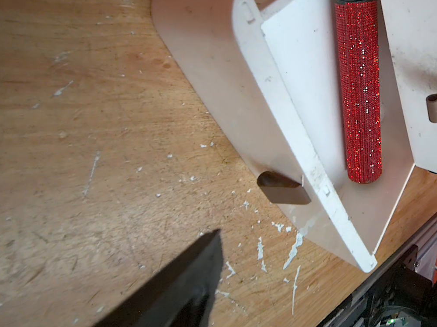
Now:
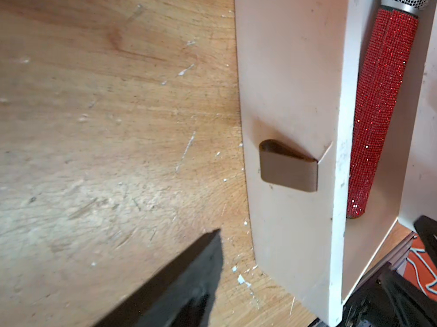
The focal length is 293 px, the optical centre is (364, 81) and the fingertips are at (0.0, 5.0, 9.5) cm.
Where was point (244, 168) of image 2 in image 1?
[182, 179]
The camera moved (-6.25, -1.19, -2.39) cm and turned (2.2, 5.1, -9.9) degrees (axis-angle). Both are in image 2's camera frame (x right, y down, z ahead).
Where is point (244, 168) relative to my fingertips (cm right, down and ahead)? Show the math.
In image 1: (182, 179)
Lens distortion: small
Corrected for the turn = (182, 179) rotated by (-2.2, -5.1, 9.9) degrees = (124, 161)
Shift in x = 124 - 244 = -120 px
Pixels from centre = 124 - 364 = -240 px
Depth = (focal length × move right - pixels from centre × move ahead) / shift = (293 × (-6.25) - (-240) × (-2.39)) / (-120) = (-1831.25 - 573.6) / (-120) = -2404.85 / (-120) = 20.0 cm
Right of the camera ≈ -8.2 cm
Down from the camera ≈ 5.6 cm
From the fingertips = (right, down, depth) - fingertips = (-8.2, 5.6, 20.0) - (0.0, 5.0, 9.5) = (-8.2, 0.6, 10.5) cm
Between the fingers? no
